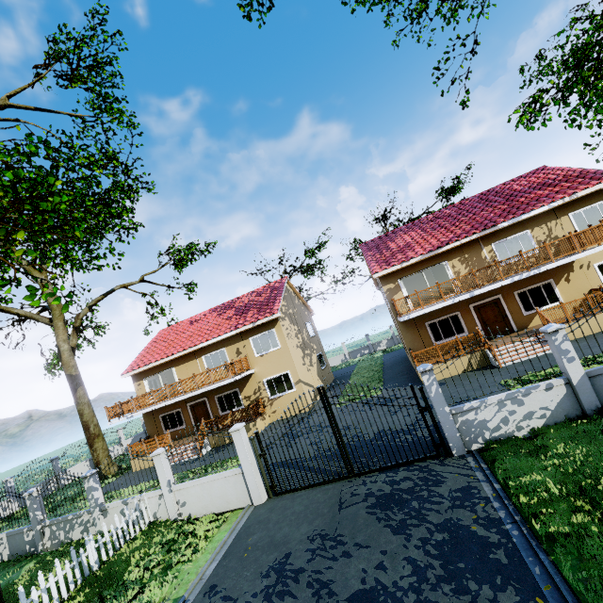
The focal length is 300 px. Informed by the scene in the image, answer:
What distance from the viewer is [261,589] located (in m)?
6.09

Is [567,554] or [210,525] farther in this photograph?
[210,525]

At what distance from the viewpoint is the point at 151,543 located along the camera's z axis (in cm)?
938

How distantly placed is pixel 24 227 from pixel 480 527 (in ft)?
49.2

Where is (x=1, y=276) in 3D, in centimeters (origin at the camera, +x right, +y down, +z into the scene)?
(-1421, -118, 1428)

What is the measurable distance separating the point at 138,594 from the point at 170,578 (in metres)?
0.86

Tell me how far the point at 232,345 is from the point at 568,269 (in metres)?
20.7

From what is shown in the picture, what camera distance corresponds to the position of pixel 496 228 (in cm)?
1678

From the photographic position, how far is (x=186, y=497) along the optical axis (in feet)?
34.5

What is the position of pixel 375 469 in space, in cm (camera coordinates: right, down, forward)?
(222, 505, 905)

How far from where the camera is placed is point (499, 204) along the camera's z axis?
18.6 m

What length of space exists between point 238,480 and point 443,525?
651 cm

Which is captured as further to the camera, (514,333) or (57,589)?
(514,333)

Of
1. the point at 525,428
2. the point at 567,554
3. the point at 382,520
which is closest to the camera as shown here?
the point at 567,554

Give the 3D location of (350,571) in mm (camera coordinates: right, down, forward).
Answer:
(937, 5113, 5711)

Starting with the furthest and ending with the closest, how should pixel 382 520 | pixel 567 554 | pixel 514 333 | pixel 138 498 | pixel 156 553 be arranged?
1. pixel 514 333
2. pixel 138 498
3. pixel 156 553
4. pixel 382 520
5. pixel 567 554

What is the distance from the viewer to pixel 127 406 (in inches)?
790

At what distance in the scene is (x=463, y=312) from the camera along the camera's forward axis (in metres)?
17.7

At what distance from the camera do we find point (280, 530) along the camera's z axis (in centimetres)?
782

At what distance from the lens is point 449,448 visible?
888 centimetres

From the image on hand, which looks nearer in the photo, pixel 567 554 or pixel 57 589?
pixel 567 554

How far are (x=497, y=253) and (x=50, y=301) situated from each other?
31.0 metres

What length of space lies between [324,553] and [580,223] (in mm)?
20082
